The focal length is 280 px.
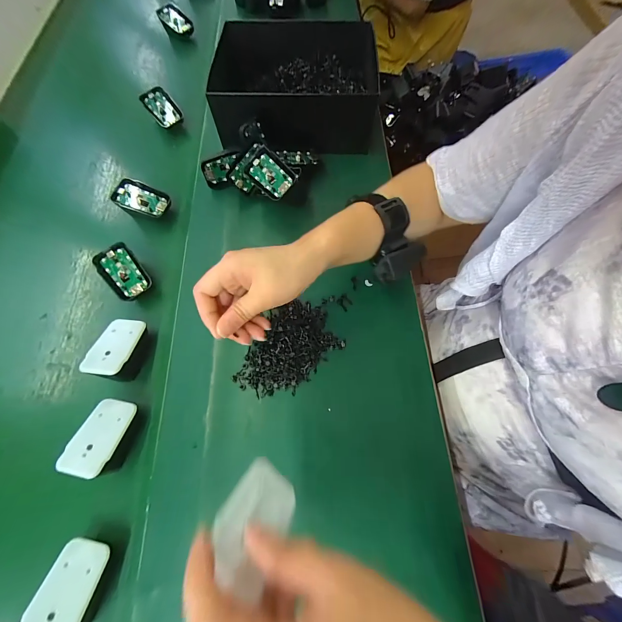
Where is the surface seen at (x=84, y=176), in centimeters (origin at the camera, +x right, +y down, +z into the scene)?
(-101.9, -60.3, 126.5)

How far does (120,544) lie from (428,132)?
2.896 feet

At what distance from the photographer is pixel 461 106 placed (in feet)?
2.091

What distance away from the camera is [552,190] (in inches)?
7.89

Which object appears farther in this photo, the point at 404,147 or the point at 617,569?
the point at 404,147

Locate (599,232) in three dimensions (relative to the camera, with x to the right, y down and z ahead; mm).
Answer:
(180, -49, 175)

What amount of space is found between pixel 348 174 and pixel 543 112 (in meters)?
0.255

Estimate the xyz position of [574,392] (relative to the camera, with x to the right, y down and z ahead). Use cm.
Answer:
(17.3, 5.4, 18.5)

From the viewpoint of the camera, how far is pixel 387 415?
0.978 ft

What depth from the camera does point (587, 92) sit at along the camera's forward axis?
0.581 feet

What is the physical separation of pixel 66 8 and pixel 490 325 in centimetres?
132.5

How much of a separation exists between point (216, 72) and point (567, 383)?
23.61 inches

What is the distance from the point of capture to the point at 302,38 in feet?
1.454

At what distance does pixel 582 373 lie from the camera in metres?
0.184

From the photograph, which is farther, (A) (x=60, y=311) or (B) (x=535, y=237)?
(A) (x=60, y=311)

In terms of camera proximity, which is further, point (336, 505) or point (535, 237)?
point (336, 505)

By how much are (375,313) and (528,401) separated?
0.168 meters

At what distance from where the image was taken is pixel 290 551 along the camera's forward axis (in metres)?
0.159

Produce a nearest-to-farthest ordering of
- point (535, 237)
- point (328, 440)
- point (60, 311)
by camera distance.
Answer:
point (535, 237) → point (328, 440) → point (60, 311)

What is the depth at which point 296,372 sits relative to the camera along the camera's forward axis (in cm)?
31.7

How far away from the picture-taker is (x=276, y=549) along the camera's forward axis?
6.31 inches

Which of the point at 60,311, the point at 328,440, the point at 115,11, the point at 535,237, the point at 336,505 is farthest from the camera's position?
the point at 115,11

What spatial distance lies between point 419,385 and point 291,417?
0.469ft
